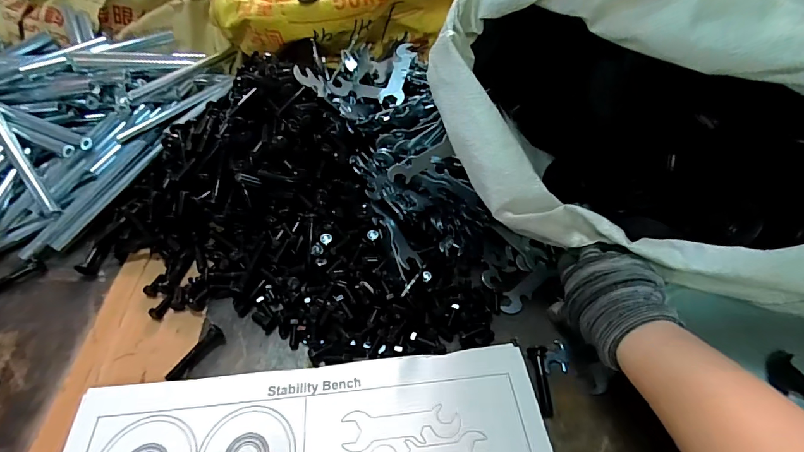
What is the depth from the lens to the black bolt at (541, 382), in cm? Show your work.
Edge pixels: (537, 346), (544, 418)
Real size parallel to the image plane ≈ 6.6 cm
Size in pixels = √((544 - 537)² + (418 - 346)²) = 72 px
Focal length ≈ 410 px
Depth = focal length · real size / size in pixels = 410 · 6.6 / 72 = 37.6 cm
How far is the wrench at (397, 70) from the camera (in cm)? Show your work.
Edge pixels: (401, 44), (382, 102)
Real size parallel to the image plane ≈ 7.1 cm
Size in pixels = √((401 - 382)² + (102 - 44)²) = 61 px
Depth = focal length · real size / size in pixels = 410 · 7.1 / 61 = 47.7 cm
